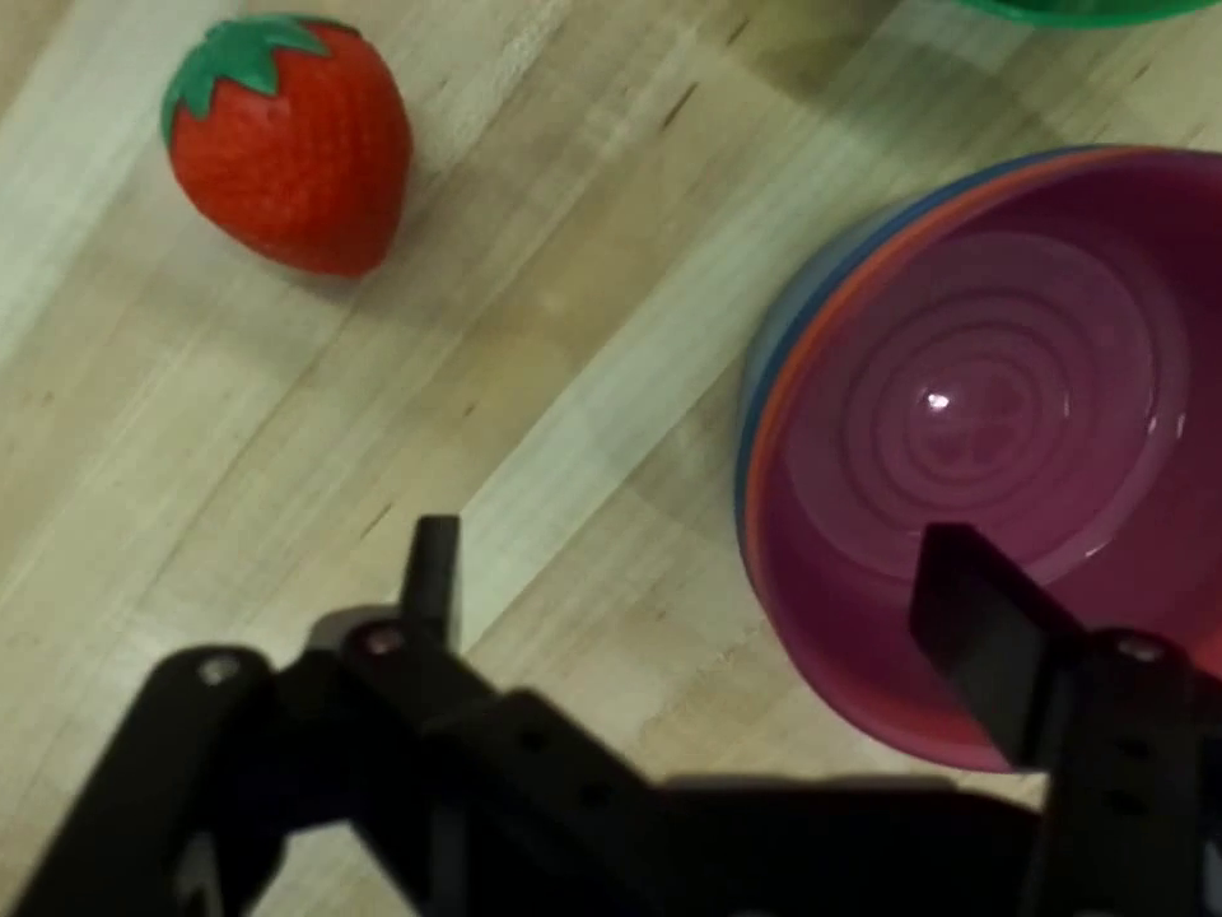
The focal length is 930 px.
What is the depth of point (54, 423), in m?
0.222
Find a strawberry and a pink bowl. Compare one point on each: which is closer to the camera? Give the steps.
Strawberry: at (299, 158), depth ≈ 16.3 cm
Pink bowl: at (982, 368), depth ≈ 21.4 cm
Comparison: 16.3 < 21.4
Closer: strawberry
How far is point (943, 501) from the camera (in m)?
0.228
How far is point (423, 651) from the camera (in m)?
0.114
